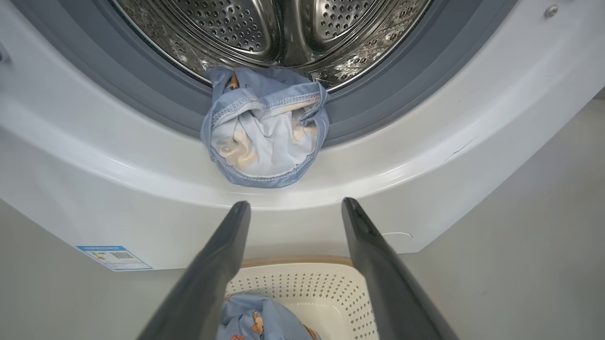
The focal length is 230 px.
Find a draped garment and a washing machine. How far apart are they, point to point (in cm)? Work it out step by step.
Draped garment: at (264, 137), depth: about 18.7 cm
Washing machine: at (94, 189), depth: about 20.3 cm
Difference across the image: about 16.3 cm
Depth difference = 20.3 - 18.7 = 1.6 cm
Total distance = sqrt(difference across the image^2 + depth difference^2) = sqrt(16.3^2 + 1.6^2) = 16.4 cm
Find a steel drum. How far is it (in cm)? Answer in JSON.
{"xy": [264, 28], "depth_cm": 43.1}
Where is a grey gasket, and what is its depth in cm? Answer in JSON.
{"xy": [156, 99], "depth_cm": 16.8}
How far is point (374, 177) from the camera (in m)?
0.26
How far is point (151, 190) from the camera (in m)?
0.22
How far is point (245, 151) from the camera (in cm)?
18.4
